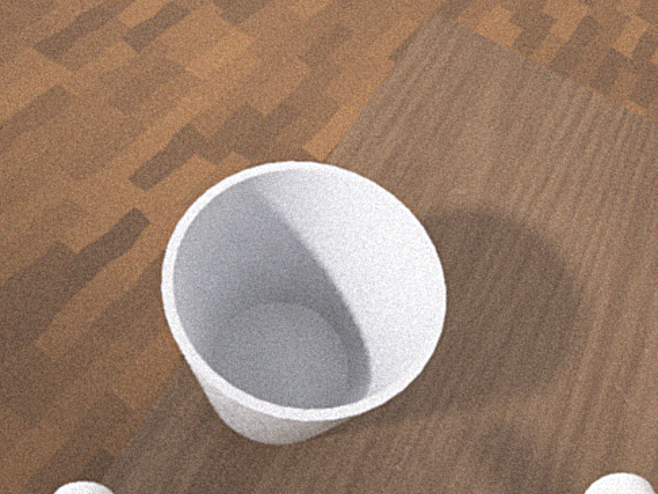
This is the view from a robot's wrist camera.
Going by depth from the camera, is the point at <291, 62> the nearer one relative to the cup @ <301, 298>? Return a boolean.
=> false
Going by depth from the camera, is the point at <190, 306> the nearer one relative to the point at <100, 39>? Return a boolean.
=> true
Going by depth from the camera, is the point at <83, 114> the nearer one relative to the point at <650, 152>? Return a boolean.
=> true
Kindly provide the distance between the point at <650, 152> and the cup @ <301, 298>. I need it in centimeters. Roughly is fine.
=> ~23 centimeters
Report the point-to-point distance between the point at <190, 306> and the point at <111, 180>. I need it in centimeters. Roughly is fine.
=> Roughly 11 centimeters in a straight line.
